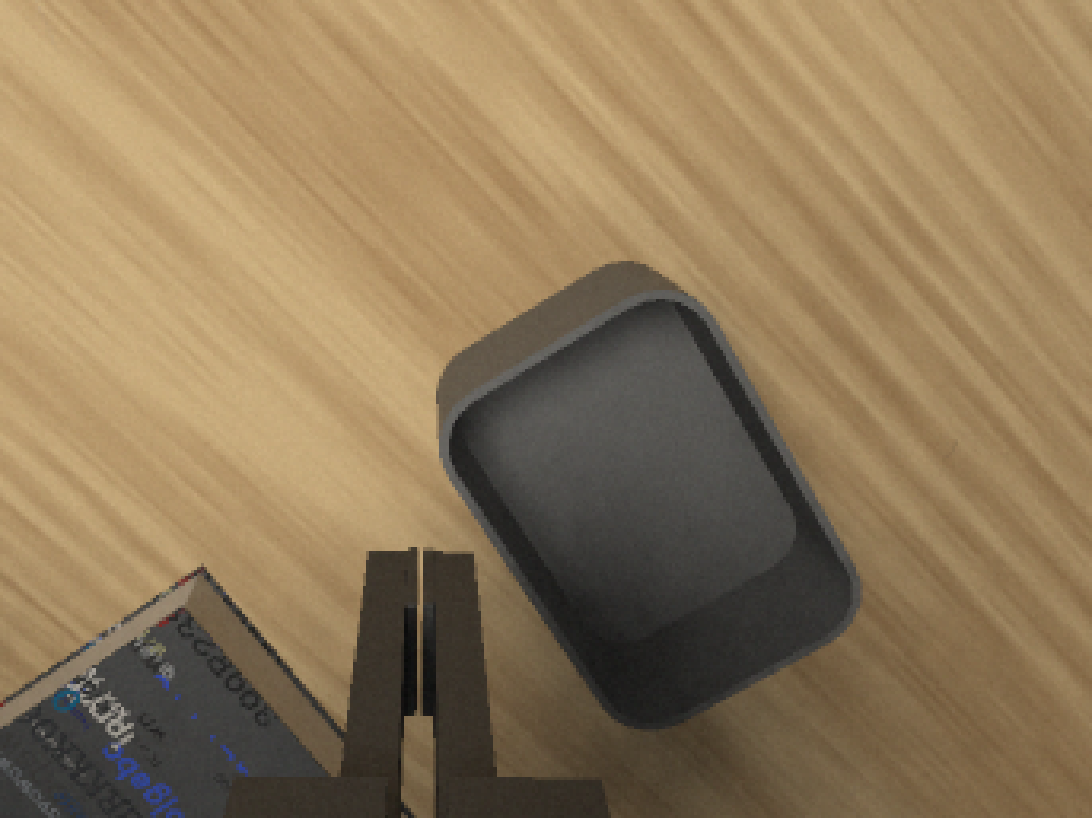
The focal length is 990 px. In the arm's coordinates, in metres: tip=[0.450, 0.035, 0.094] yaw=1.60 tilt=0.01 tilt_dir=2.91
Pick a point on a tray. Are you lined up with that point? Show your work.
Tray: at (644, 498)
Going straight down, the gripper lands at: (421, 382)
Offset right in the picture ≈ 0.069 m
Offset up in the picture ≈ -0.035 m
Picture right, in the arm's axes = (cos(yaw), sin(yaw)) = (cos(1.60), sin(1.60)) = (-0.029, 1.000)
Picture up, in the arm's axes = (-sin(yaw), cos(yaw)) = (-1.000, -0.029)
Move = offset right × picture right + offset up × picture up = 0.069 × (-0.029, 1.000) + (-0.035) × (-1.000, -0.029) = (0.033, 0.070) m
Target = tip + move = (0.450, 0.035) + (0.033, 0.070) = (0.483, 0.105) m
Length of the move = √(0.033² + 0.070²) = 0.077 m
Lined up (within 0.02 m)? 0.077 ≥ 0.02, so no
